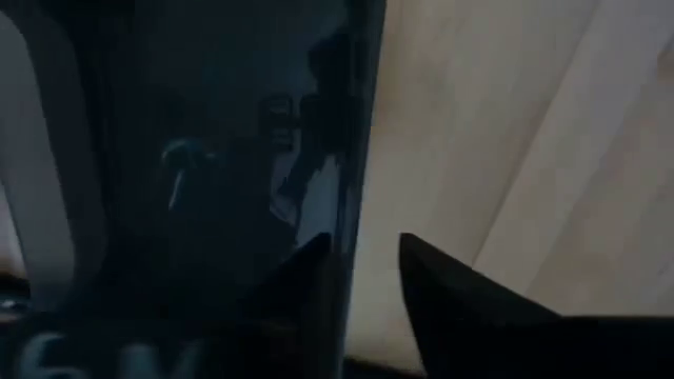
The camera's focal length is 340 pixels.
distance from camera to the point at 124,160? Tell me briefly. The depth is 206 mm.
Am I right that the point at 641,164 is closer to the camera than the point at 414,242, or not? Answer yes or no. No
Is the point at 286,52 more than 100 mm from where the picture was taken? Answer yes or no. Yes
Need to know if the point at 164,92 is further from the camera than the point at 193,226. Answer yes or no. No
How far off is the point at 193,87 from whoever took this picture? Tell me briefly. Somewhere near 198 mm.
